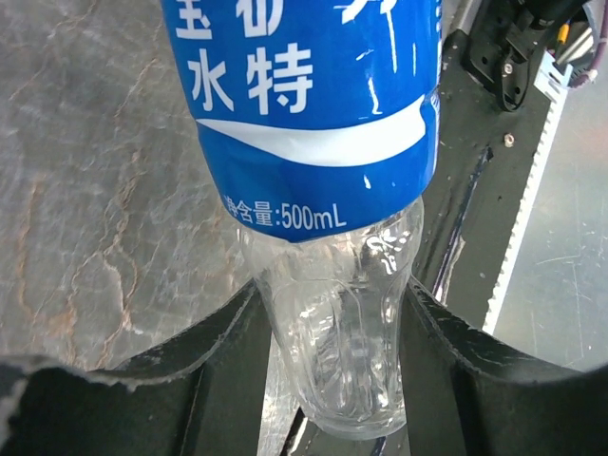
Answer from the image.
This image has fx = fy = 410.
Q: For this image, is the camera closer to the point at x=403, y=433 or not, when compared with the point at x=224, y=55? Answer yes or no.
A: No
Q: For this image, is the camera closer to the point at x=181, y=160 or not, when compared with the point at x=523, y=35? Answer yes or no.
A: Yes
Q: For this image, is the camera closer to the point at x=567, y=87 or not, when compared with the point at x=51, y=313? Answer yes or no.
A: No
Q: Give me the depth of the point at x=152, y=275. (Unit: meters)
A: Estimated at 0.218 m.
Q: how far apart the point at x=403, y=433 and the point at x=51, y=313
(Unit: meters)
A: About 0.219 m apart.
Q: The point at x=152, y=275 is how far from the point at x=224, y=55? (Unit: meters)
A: Estimated: 0.164 m.
